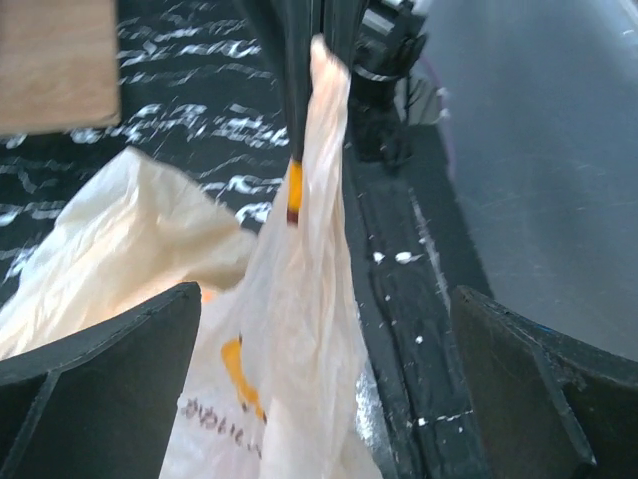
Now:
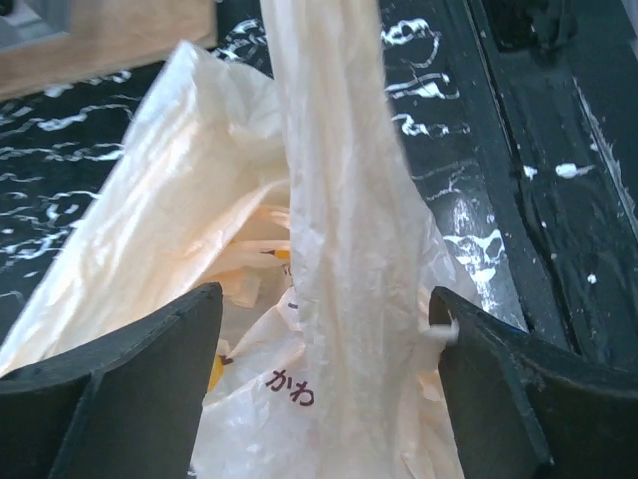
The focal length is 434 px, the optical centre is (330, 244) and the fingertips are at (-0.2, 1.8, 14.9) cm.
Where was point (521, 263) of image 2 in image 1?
[371, 328]
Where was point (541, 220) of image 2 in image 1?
[386, 294]
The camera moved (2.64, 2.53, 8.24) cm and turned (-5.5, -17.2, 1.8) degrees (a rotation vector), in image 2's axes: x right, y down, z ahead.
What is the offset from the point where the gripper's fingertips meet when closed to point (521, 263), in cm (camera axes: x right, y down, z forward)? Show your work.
In image 1: (371, 328)
Lens distortion: small
Without the rotation = (371, 328) rotated by (5.5, 17.2, -1.8) degrees = (511, 286)
Shift in y = 286 - 263 = 23 px
Pixels from centre = 286 - 244 = 42 px
Depth = (focal length · move down - pixels from centre · move ahead) / shift = (434 · 2.53 - 42 · 8.24) / 23 = (1098.02 - 346.08) / 23 = 751.94 / 23 = 32.7 cm
Right of the camera ≈ 14.6 cm
Down from the camera ≈ 1.5 cm
Offset = (right, down, depth) - fingertips = (14.6, 1.5, 32.7) - (-0.2, 1.8, 14.9) = (14.8, -0.3, 17.8) cm
If I closed now, would that point be between the fingertips? no
